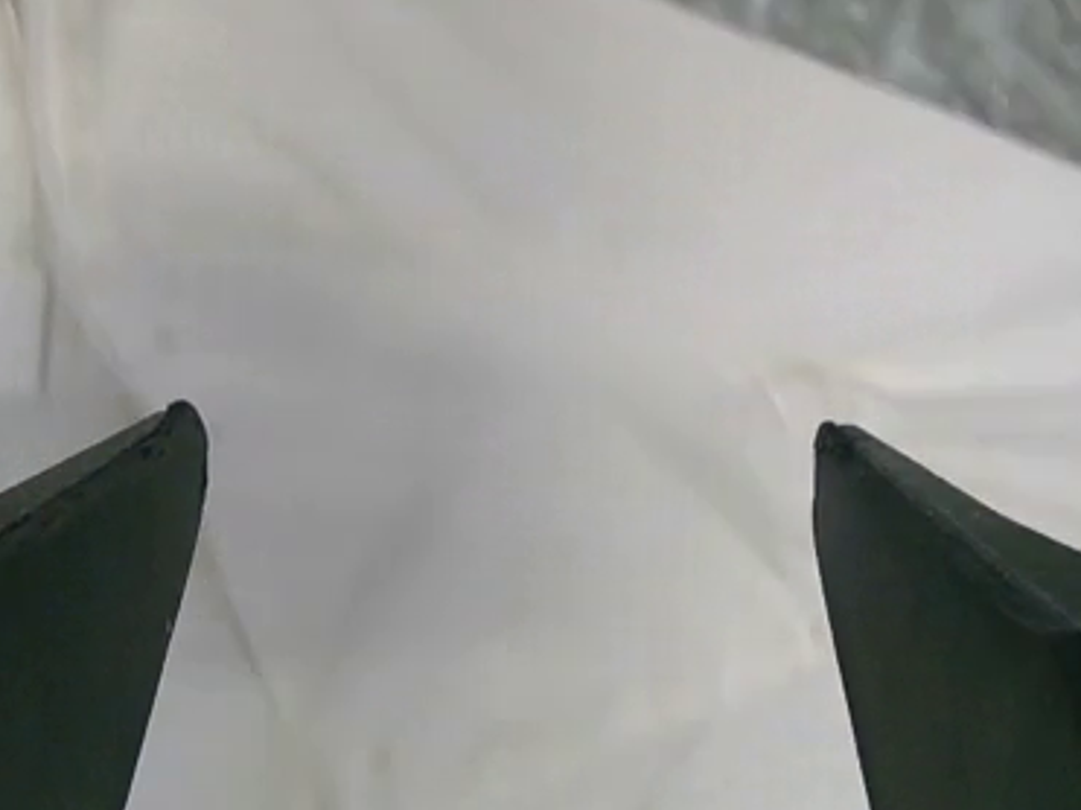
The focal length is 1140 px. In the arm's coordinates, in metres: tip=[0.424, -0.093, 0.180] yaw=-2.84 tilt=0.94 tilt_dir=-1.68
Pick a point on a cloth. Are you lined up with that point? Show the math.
Cloth: at (511, 257)
Where the gripper would land, going straight down: (227, 344)
Offset right in the image ≈ 0.081 m
Offset up in the image ≈ 0.023 m
Image right, in the arm's axes = (cos(yaw), sin(yaw)) = (cos(-2.84), sin(-2.84)) = (-0.955, -0.297)
Image up, in the arm's axes = (-sin(yaw), cos(yaw)) = (0.297, -0.955)
Move = offset right · image right + offset up · image up = 0.081 · (-0.955, -0.297) + 0.023 · (0.297, -0.955) = (-0.071, -0.046) m
New position = tip + move = (0.424, -0.093) + (-0.071, -0.046) = (0.353, -0.139) m
Distance to move = √((-0.071)² + (-0.046)²) = 0.085 m
Lined up (within 0.02 m)? 0.085 ≥ 0.02, so no
